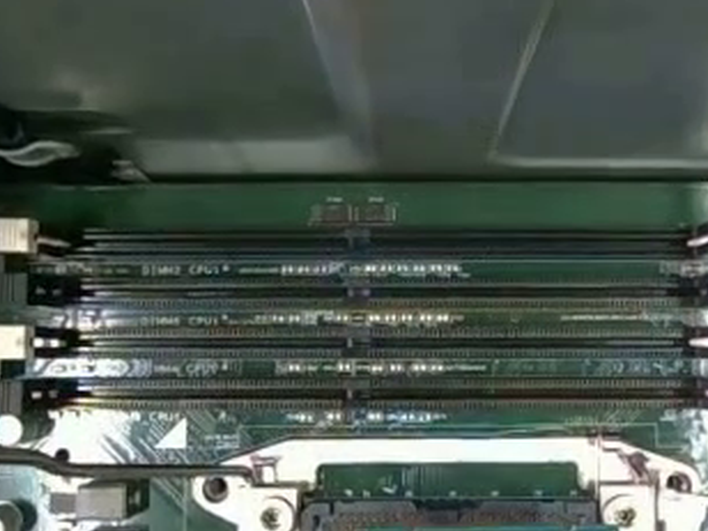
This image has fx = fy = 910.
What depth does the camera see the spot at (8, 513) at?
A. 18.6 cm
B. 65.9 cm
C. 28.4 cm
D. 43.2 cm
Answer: A
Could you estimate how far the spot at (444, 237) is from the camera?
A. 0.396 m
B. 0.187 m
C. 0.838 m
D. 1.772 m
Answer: B
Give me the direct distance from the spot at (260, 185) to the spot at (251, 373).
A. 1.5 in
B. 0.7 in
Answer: A
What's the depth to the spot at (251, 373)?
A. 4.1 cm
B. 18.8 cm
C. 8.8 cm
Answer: B
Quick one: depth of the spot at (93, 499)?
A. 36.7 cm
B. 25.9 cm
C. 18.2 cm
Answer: C
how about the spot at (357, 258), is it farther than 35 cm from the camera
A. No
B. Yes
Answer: A
